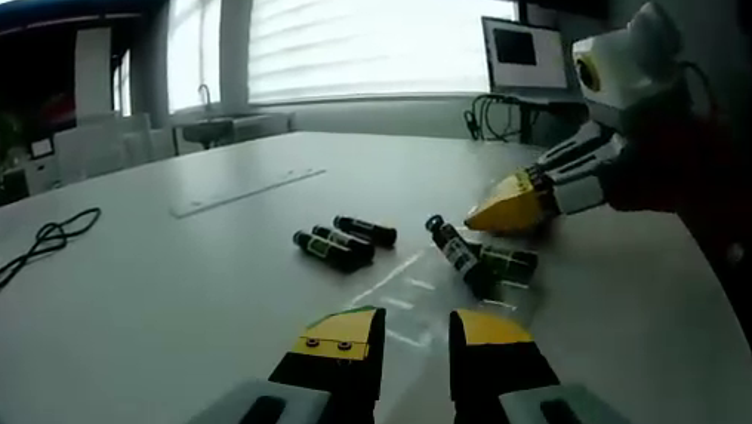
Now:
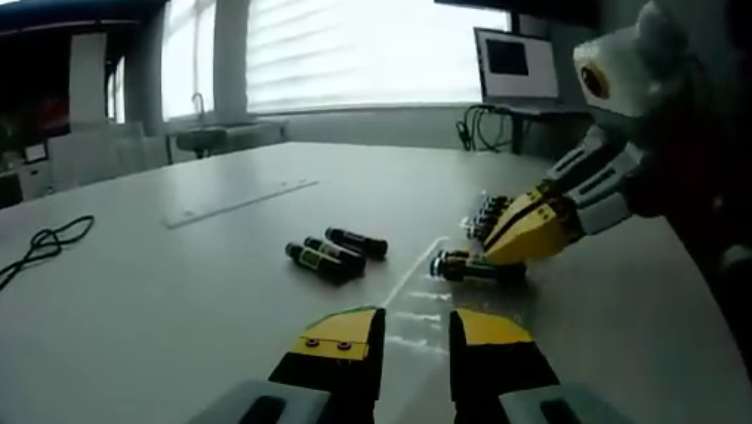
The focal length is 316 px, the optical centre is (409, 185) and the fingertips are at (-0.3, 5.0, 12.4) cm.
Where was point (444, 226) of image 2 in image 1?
[453, 214]
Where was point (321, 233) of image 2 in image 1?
[330, 221]
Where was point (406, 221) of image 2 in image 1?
[415, 209]
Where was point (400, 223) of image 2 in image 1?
[409, 211]
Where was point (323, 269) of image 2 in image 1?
[332, 257]
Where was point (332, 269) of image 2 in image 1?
[341, 256]
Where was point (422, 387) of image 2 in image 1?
[421, 370]
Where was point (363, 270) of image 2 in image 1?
[372, 258]
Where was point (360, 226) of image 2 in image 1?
[369, 214]
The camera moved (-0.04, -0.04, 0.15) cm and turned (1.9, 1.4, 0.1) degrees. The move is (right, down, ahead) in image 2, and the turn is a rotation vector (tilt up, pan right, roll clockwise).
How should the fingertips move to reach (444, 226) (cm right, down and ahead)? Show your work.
Same point in image 1: (453, 214)
Lens distortion: small
Without the rotation = (453, 214) rotated by (-1.9, -1.4, -0.1) degrees = (445, 224)
Parallax in y = 224 − 226 = -2 px, too small to triangulate
Estimated depth ≈ 36.8 cm
Right of the camera = (x − centre x) × depth / focal length = (444 − 409) × 36.8 / 316 = 4.1 cm
Down from the camera = (y − centre y) × depth / focal length = (226 − 185) × 36.8 / 316 = 4.8 cm
From the fingertips = (right, down, depth) − fingertips = (4.1, 4.8, 36.8) − (-0.3, 5.0, 12.4) = (4.4, -0.2, 24.4) cm
Would the fingertips close on that exact spot? no
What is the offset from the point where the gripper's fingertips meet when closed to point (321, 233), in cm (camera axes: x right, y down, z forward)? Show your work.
Same point in image 1: (330, 221)
Lens distortion: small
Without the rotation = (330, 221) rotated by (-1.9, -1.4, -0.1) degrees = (321, 232)
Parallax in y = 232 − 233 = -1 px, too small to triangulate
Estimated depth ≈ 36.1 cm
Right of the camera ≈ -10.3 cm
Down from the camera ≈ 5.7 cm
From the fingertips = (right, down, depth) − fingertips = (-10.3, 5.7, 36.1) − (-0.3, 5.0, 12.4) = (-10.0, 0.7, 23.7) cm
Would the fingertips close on that exact spot? no
